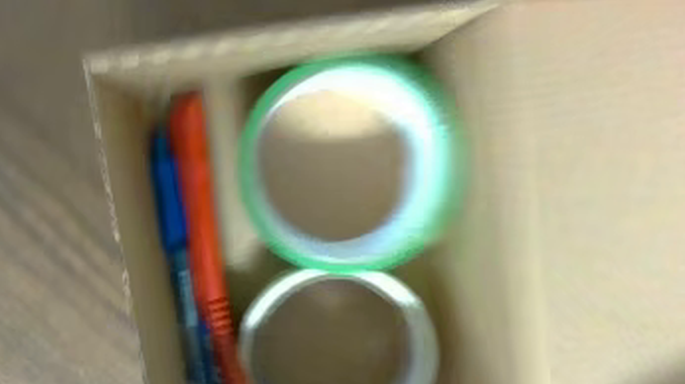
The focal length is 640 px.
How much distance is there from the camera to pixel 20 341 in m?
0.307

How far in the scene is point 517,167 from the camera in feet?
0.784

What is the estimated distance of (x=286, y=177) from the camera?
1.051 feet

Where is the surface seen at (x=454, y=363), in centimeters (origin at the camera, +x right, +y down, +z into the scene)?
(5.4, 8.5, 31.6)

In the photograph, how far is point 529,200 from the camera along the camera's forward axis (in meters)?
0.238

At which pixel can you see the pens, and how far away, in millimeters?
(198, 254), 300 millimeters

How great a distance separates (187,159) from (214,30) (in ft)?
0.211

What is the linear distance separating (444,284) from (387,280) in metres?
0.030

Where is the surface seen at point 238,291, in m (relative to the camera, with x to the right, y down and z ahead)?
(-0.053, 0.051, 0.319)

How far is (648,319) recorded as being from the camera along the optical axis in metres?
0.265

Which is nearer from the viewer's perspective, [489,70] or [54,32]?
[489,70]

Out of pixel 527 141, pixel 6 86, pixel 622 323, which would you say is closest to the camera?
pixel 527 141

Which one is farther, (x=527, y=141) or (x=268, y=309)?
(x=268, y=309)

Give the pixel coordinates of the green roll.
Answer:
(347, 80)

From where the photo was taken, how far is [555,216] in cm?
24.2

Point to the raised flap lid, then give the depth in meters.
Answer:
(614, 224), 0.256 meters

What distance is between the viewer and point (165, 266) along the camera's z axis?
0.291 m

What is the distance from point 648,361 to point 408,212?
0.386 feet

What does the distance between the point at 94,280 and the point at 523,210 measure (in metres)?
0.206

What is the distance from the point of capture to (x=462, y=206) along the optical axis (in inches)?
11.25
